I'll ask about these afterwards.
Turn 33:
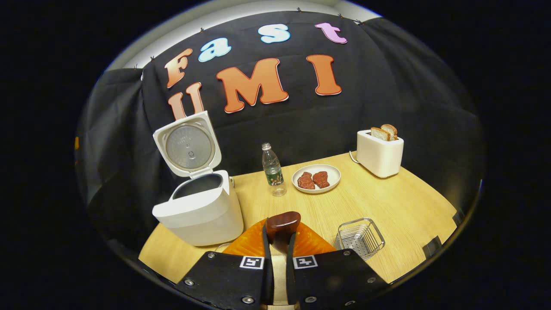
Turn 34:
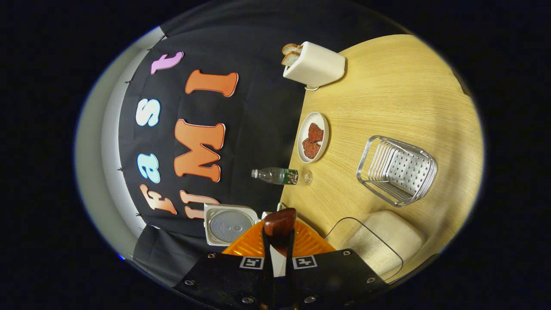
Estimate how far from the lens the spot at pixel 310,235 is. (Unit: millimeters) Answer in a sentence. Its depth is about 95 millimeters.
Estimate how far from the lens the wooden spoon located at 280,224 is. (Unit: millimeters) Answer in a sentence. It's about 98 millimeters away.
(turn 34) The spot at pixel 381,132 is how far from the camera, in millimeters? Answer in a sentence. The camera is 226 millimeters from the spot at pixel 381,132.
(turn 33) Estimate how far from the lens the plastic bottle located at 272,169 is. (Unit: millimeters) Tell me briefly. Estimated at 473 millimeters.
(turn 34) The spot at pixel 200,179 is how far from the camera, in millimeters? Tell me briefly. Maybe 732 millimeters.
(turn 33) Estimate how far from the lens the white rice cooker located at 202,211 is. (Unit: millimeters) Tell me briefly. Roughly 236 millimeters from the viewpoint.
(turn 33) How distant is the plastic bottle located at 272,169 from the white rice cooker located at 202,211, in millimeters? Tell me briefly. Around 285 millimeters.
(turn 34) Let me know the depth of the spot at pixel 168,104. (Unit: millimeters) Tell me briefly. 550 millimeters from the camera.
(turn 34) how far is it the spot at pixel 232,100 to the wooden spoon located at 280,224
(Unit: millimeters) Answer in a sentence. It comes to 717 millimeters.
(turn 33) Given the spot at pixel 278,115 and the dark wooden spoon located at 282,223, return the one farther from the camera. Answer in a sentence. The spot at pixel 278,115 sits farther back.
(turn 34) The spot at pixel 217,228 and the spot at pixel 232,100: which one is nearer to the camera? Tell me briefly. The spot at pixel 217,228, by the look of it.
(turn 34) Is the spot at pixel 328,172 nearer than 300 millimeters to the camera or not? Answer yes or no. no
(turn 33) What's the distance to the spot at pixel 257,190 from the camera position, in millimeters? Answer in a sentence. It's about 590 millimeters away.
